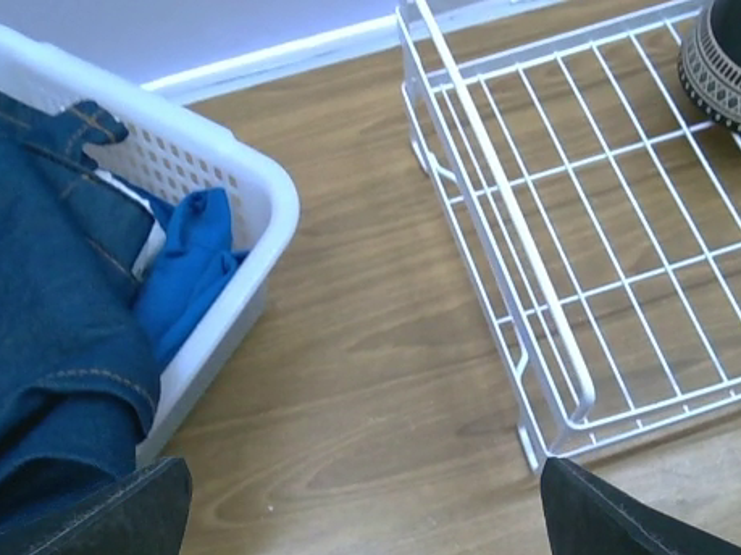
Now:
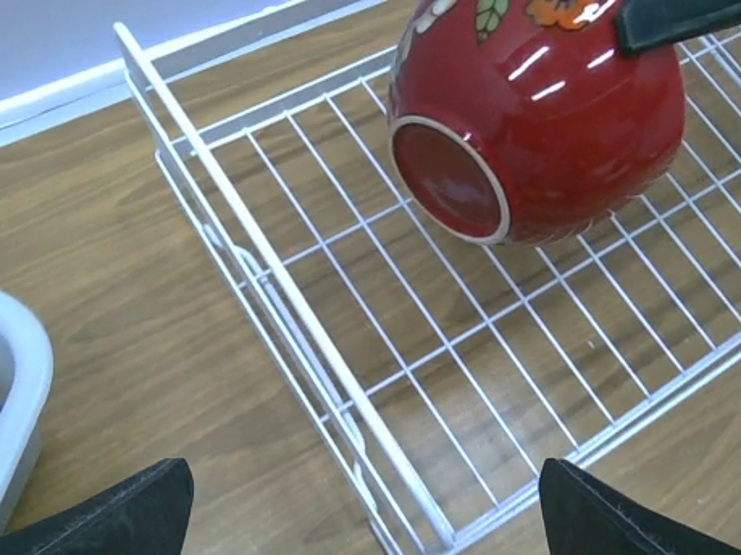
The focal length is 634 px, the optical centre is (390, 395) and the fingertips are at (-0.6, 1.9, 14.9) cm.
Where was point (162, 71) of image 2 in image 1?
[432, 8]
